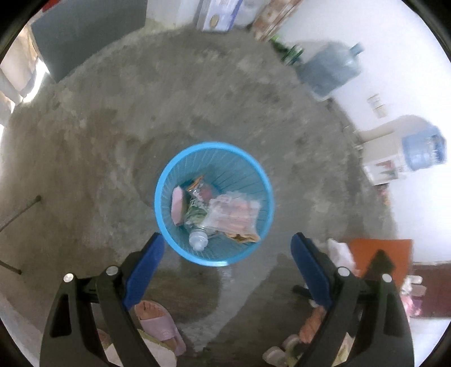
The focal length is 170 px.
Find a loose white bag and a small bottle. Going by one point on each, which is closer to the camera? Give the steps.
Loose white bag: pixel (338, 248), depth ≈ 65.2 cm
Small bottle: pixel (198, 238), depth ≈ 34.2 cm
Comparison: 34.2 < 65.2
Closer: small bottle
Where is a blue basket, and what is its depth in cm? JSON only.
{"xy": [214, 251], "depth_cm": 35.3}
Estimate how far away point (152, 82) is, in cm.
52.2
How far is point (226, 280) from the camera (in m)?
0.52
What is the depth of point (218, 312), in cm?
49.7
